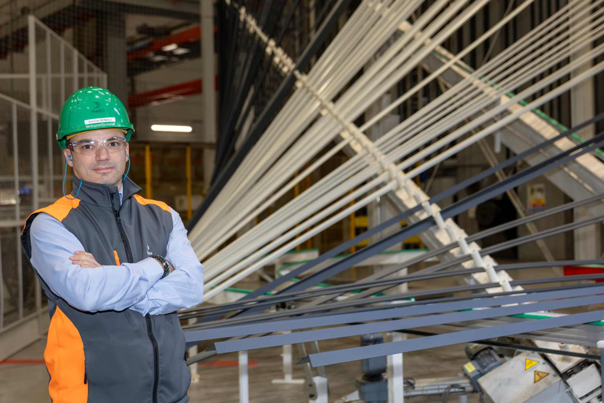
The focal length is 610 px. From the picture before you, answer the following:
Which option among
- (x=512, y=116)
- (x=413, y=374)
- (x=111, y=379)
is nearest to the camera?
(x=111, y=379)

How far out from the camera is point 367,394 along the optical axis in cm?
288

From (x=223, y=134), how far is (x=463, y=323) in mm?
2977

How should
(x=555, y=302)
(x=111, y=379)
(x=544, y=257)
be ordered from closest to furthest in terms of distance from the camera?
1. (x=111, y=379)
2. (x=555, y=302)
3. (x=544, y=257)

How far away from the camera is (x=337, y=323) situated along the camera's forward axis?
1.69 m

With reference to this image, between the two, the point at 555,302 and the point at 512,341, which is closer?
the point at 555,302

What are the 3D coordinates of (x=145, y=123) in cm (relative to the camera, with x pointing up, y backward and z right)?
(163, -1270, -327)

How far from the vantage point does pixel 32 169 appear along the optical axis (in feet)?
17.3

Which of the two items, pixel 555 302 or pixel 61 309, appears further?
pixel 555 302

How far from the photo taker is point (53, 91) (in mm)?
6012

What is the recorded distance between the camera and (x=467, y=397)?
3.56 meters

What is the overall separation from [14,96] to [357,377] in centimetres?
379

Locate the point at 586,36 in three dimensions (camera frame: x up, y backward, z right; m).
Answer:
(0.83, -3.05, 1.43)

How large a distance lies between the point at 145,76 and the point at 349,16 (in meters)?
6.31

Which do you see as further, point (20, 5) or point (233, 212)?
point (20, 5)

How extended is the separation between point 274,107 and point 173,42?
10.8 metres

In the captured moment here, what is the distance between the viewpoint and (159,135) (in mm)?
12688

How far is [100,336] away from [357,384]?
1867 mm

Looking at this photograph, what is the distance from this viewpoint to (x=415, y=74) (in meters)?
9.66

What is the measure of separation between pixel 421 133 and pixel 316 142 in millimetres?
517

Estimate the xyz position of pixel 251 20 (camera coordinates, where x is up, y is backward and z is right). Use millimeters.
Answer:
(1427, -4805, -397)

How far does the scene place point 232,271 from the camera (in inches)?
94.3

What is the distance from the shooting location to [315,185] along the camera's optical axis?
109 inches
